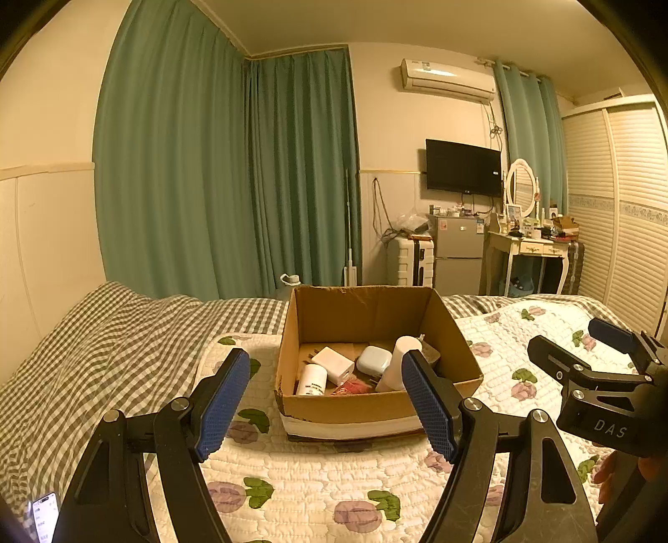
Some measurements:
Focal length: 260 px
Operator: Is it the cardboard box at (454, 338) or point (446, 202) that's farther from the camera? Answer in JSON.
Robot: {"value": "point (446, 202)"}
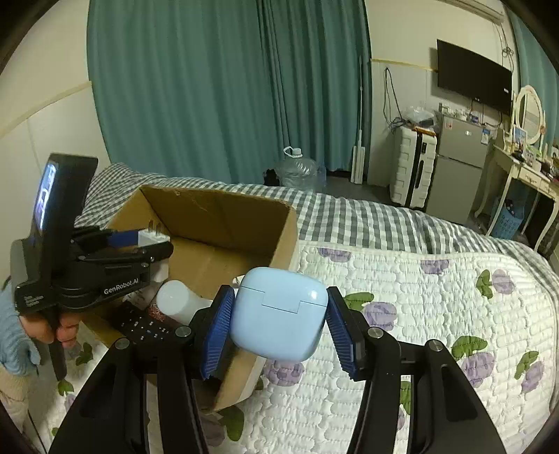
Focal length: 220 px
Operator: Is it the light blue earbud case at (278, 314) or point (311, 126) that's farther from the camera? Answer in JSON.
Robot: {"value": "point (311, 126)"}
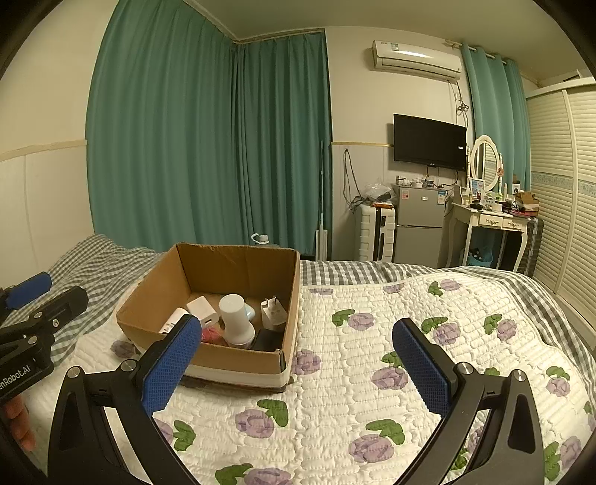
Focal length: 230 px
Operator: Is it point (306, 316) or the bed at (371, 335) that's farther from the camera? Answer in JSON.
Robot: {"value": "point (306, 316)"}
